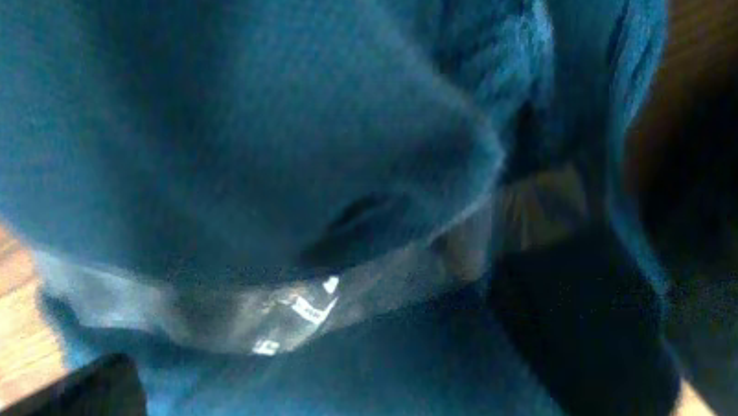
> Please report the distance between the lens and the point at (87, 413).
A) 5.6 cm
B) 8.1 cm
B)
> Is it the point at (13, 363) or the point at (661, 137) that's closer to the camera?
A) the point at (13, 363)
B) the point at (661, 137)
B)
> Tell me how far into the scene the point at (127, 367) sits, measured from the camera.
A) 15.7 cm
B) 9.1 cm
B)
> Is the camera closer to the point at (10, 359) than to the point at (733, 369)?
A) No
B) Yes
A)
> How far are the point at (700, 229) and the point at (127, 367) from each other?
A) 6.9 cm
B) 4.5 cm
C) 10.7 cm
D) 16.4 cm
C)
> Is the camera more than 8.6 cm away from the point at (700, 229)?
A) Yes
B) No
A)
> How far are the point at (87, 413) and the point at (13, 363) from each other?
A) 35.7 cm
B) 7.9 cm
C) 3.7 cm
D) 16.8 cm
D)
